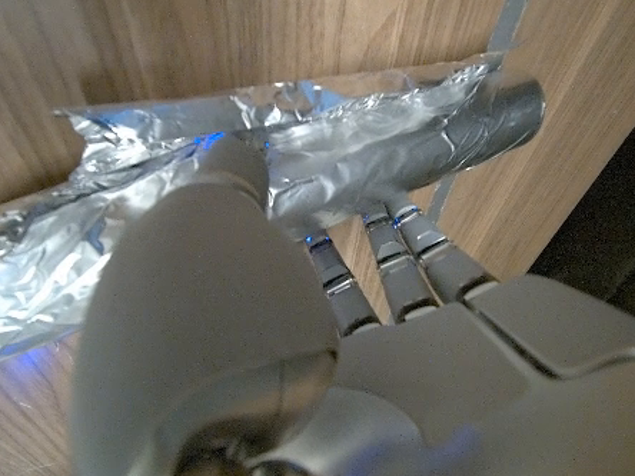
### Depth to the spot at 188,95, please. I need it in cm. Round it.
About 12 cm from the camera.

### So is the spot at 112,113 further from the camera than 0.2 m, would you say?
no

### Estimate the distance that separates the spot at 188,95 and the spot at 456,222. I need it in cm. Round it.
That's roughly 22 cm.

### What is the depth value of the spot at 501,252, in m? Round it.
It's about 0.33 m away.

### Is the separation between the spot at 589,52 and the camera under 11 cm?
no

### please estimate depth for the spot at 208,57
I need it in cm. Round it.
It's roughly 12 cm from the lens.

